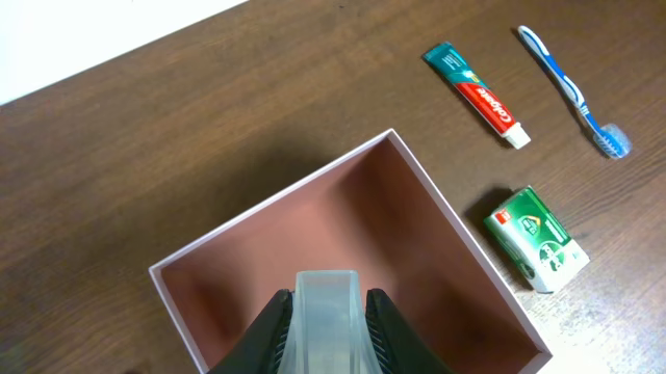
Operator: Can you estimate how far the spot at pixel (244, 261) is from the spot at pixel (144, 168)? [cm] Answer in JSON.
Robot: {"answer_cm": 13.1}
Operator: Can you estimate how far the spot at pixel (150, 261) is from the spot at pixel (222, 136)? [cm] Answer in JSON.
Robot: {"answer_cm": 13.3}
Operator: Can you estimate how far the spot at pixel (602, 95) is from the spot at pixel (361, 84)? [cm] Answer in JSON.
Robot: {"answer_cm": 29.4}
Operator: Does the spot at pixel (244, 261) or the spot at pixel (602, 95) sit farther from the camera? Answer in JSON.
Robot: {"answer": "spot at pixel (602, 95)"}
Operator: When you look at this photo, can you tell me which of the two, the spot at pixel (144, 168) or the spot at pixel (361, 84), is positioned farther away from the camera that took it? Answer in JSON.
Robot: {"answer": "spot at pixel (361, 84)"}
